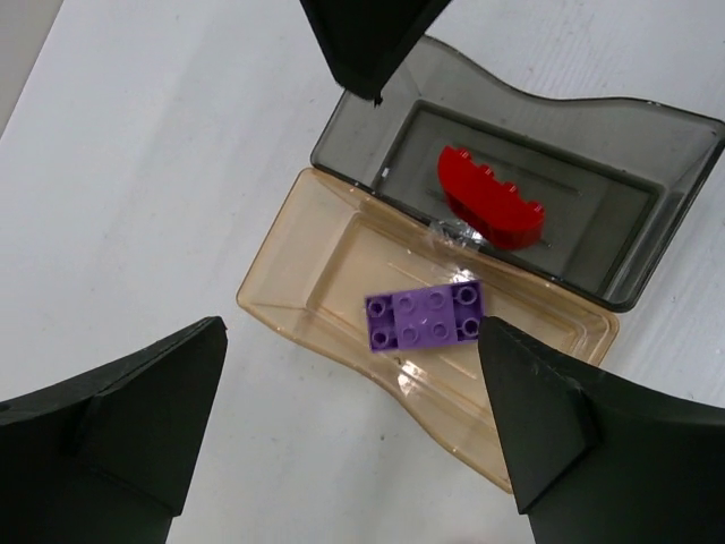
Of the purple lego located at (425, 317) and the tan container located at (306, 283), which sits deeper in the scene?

The tan container, by depth.

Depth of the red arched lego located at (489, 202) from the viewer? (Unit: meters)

That's 0.216 meters.

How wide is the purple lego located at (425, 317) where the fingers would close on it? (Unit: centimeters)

About 3.2 centimeters, judging by the image.

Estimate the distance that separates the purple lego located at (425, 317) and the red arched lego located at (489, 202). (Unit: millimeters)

About 67 millimeters apart.

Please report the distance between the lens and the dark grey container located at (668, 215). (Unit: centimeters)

About 16.9 centimeters.

